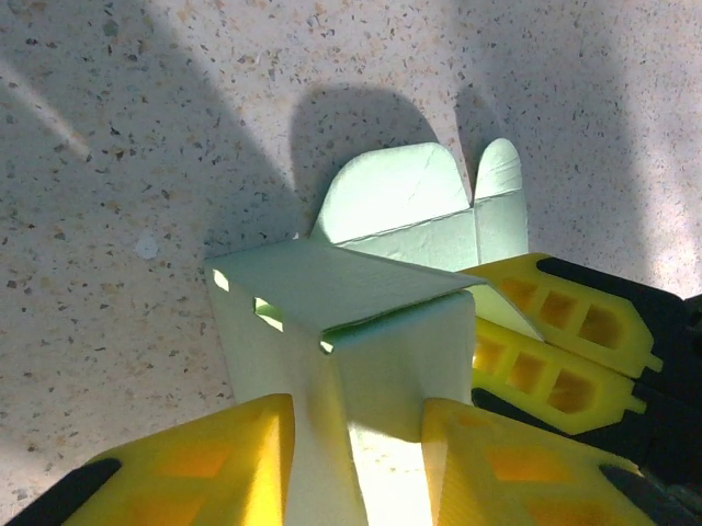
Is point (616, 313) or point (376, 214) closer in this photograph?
point (616, 313)

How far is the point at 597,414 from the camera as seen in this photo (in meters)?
0.10

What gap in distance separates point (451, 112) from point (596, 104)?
128 mm

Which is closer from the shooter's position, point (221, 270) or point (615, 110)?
point (221, 270)

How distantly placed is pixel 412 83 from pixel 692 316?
14.3 cm

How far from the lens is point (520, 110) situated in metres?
0.24

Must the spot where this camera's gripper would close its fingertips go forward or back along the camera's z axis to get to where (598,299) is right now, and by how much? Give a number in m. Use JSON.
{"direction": "forward", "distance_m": 0.023}

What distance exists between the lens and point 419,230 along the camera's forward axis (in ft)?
0.68

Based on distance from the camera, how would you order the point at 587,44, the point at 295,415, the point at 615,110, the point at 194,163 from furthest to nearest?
the point at 615,110 → the point at 587,44 → the point at 194,163 → the point at 295,415

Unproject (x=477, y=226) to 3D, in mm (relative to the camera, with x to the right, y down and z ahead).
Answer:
(68, -19, 229)

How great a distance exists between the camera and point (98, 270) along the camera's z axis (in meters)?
0.14

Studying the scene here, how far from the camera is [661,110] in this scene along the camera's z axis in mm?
317

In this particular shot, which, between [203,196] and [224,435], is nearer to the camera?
[224,435]

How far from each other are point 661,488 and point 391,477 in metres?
0.06

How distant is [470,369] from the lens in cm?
9.7

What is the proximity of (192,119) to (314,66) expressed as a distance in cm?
5.5

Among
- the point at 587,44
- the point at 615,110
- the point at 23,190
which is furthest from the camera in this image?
the point at 615,110

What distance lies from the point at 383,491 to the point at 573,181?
24.9cm

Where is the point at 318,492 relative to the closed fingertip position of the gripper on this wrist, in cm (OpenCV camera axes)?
(-0.9, 2.2, 1.0)

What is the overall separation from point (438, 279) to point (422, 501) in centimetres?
5.1

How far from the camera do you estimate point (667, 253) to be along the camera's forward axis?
13.91 inches

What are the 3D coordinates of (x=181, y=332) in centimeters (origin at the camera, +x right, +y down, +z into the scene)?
(-6.4, 2.6, 16.0)

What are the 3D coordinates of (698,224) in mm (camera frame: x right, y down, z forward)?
(309, -34, 376)

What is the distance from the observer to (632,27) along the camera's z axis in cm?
28.3

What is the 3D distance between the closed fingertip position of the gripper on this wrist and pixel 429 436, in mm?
17

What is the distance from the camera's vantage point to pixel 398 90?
0.20 m

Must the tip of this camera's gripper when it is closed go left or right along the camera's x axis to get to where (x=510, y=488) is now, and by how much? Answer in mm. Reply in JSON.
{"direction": "right", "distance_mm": 20}
